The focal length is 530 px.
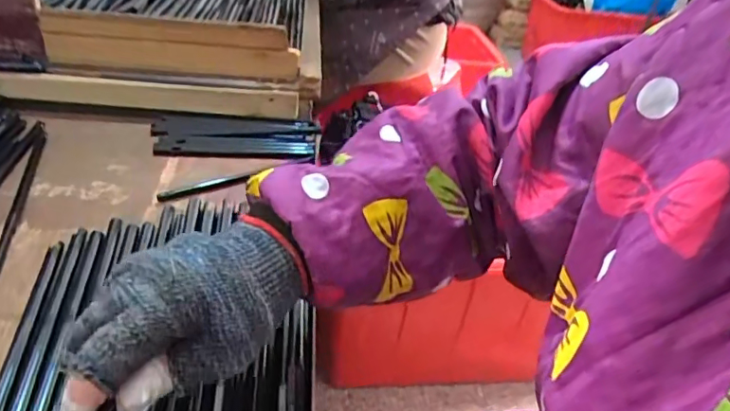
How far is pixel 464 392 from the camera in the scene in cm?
115.9

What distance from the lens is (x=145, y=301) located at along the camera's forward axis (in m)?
0.234

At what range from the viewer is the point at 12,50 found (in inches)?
26.42

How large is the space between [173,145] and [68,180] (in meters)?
0.120

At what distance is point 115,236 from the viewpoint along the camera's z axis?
0.475 m

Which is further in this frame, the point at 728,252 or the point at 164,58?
the point at 164,58

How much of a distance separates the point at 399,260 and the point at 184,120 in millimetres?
439

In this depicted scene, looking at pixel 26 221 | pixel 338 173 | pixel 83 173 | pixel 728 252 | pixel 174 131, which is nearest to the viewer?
pixel 728 252

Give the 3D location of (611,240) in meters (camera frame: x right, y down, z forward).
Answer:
(0.107, 0.015, 0.240)

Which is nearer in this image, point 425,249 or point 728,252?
point 728,252

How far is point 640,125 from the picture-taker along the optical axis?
233 mm

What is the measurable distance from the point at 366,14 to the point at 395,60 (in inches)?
5.63

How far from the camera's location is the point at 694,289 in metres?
0.190

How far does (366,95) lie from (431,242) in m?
0.951

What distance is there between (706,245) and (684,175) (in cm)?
2.8

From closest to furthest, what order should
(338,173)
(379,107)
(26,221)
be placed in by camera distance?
(338,173) < (26,221) < (379,107)

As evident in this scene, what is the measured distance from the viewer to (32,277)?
1.395ft

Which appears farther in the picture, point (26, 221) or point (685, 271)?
point (26, 221)

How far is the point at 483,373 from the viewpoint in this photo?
1.197 m

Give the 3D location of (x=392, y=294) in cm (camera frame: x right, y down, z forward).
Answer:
(1.7, 5.6, 34.0)

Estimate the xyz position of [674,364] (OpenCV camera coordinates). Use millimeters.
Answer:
(107, 55, 192)

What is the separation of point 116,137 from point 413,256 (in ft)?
1.473

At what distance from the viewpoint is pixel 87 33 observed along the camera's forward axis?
0.656 metres
